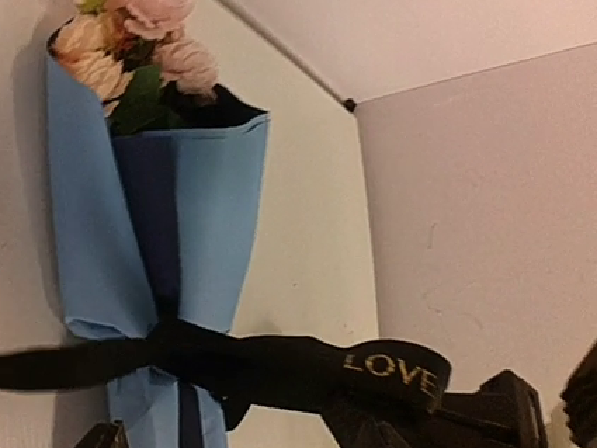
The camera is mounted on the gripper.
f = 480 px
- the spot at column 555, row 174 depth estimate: 787mm.
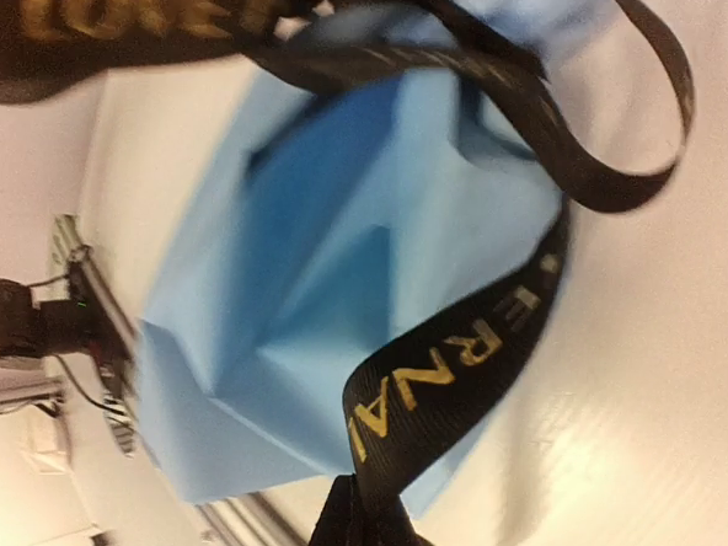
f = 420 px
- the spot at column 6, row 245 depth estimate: 449mm.
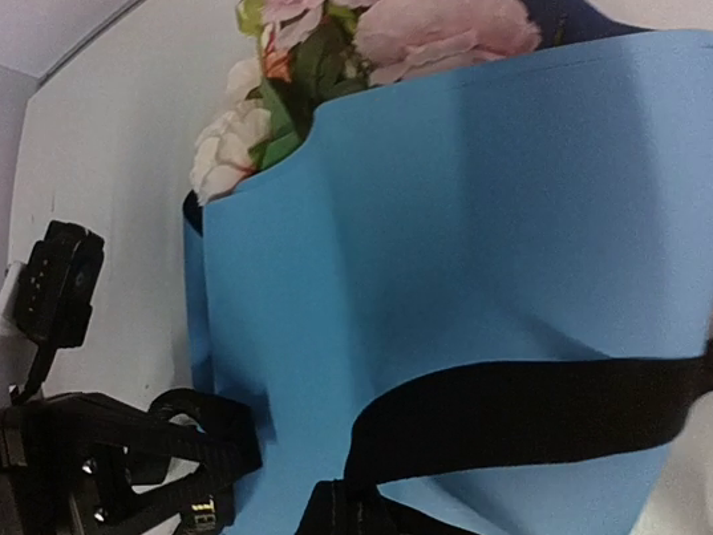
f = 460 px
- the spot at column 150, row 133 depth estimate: 340mm.
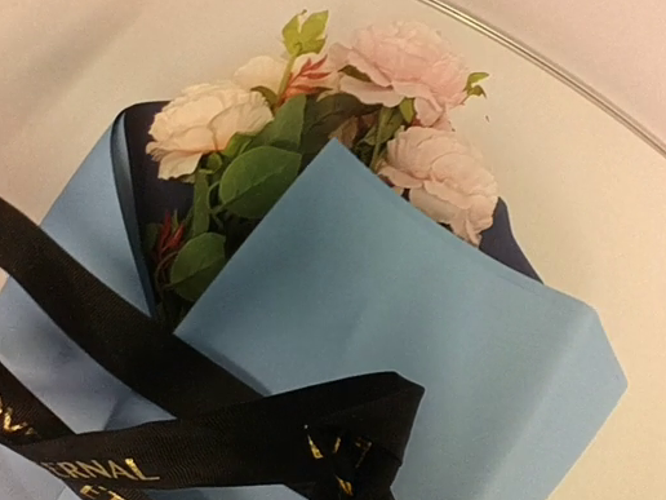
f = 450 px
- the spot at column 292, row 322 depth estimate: 169mm.
